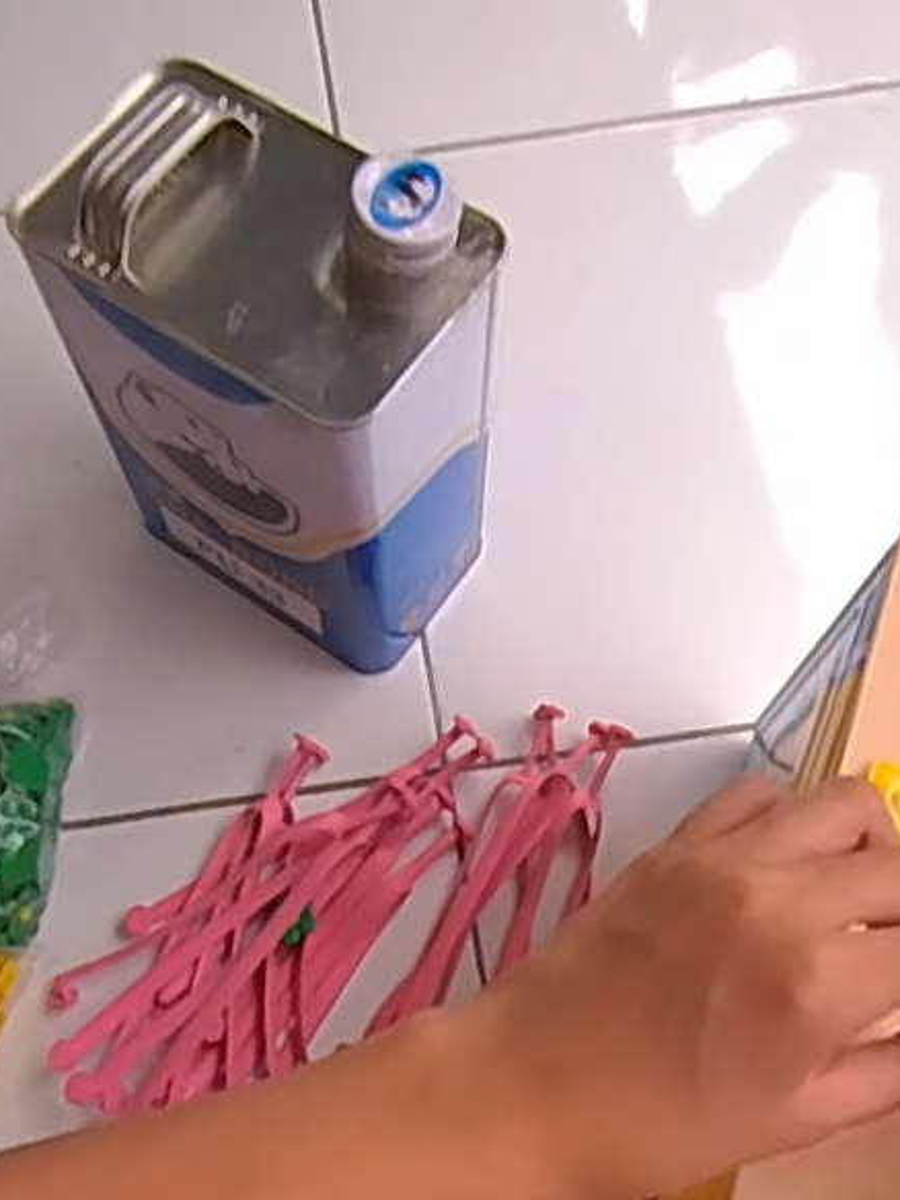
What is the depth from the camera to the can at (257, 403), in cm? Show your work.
Edge pixels: (8, 213), (482, 536)
True size across the view ≈ 25.3 cm
Size in the image = √((482 - 8)² + (536 - 213)²) = 574 px
Focal length ≈ 1200 px
Depth = focal length · true size / size in the image = 1200 · 25.3 / 574 = 52.9 cm
